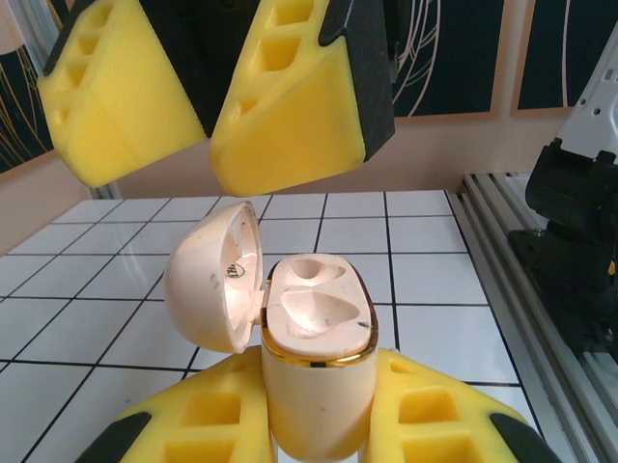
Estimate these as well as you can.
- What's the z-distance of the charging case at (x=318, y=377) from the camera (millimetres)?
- That's 61 mm.
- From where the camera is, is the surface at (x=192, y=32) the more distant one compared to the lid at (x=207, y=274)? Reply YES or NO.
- YES
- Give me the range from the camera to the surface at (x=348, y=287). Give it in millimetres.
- Around 81 mm.
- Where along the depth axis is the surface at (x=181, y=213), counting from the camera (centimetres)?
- 66.7 cm or so.
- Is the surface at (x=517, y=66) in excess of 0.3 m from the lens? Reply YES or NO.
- YES
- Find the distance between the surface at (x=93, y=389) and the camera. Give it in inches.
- 14.1 in or so.
